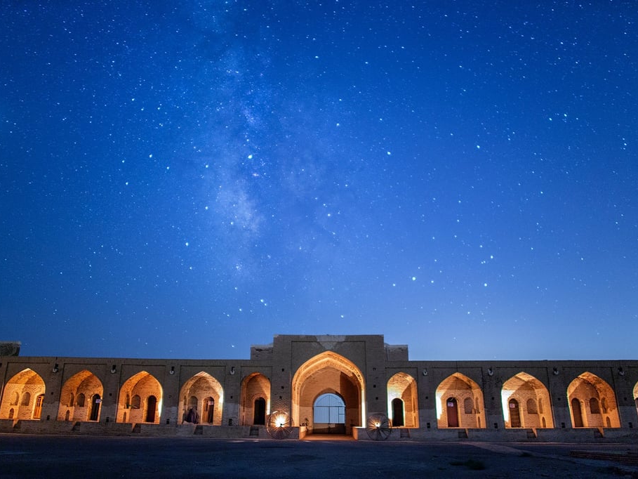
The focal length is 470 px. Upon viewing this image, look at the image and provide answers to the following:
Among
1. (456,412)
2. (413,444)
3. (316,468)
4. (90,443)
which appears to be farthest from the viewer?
(456,412)

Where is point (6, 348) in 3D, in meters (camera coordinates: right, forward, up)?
(-25.08, 37.35, -8.77)

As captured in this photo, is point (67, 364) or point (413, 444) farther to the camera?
point (67, 364)

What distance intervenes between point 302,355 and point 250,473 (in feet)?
73.8

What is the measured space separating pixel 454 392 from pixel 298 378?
39.7 ft

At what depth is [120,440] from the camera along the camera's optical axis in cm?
2388

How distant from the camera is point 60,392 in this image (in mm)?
32168

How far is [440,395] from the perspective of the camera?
36.1m

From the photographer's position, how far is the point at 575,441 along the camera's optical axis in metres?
27.5

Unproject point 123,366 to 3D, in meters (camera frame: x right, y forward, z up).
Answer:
(-13.79, 32.79, -9.02)

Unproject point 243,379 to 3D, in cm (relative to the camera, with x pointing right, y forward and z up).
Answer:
(-534, 3286, -992)

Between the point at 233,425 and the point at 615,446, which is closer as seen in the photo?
the point at 615,446

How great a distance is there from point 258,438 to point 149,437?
6.43 metres

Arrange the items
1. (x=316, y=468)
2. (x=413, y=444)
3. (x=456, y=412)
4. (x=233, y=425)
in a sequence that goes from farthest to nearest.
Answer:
(x=456, y=412) → (x=233, y=425) → (x=413, y=444) → (x=316, y=468)

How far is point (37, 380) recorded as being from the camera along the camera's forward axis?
35928mm

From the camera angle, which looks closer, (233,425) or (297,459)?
(297,459)

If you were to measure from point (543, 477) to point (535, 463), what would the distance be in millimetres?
4269

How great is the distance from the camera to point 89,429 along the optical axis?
29028mm

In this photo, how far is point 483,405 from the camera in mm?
31008

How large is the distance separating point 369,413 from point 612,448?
14.0 m

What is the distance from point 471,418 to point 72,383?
29598 mm

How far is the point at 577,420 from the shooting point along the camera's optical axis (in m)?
35.9

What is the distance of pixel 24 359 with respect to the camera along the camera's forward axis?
33.3 metres
